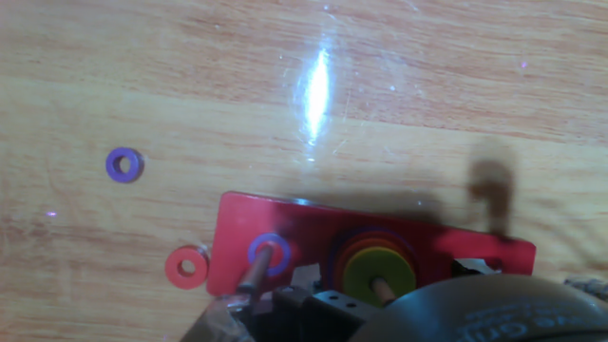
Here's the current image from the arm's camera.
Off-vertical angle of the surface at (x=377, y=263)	86°
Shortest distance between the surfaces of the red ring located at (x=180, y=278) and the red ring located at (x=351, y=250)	7.4 cm
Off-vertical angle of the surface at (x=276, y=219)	88°
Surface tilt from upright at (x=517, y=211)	90°
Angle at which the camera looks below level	87°
